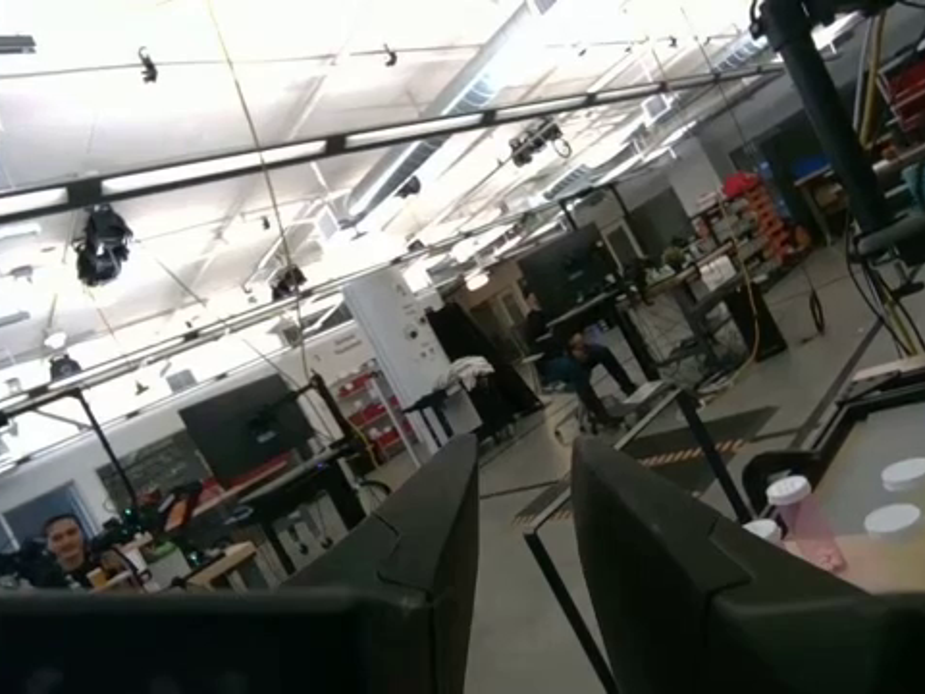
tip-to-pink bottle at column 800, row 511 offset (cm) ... right 21.3, down 18.8, forward 26.2
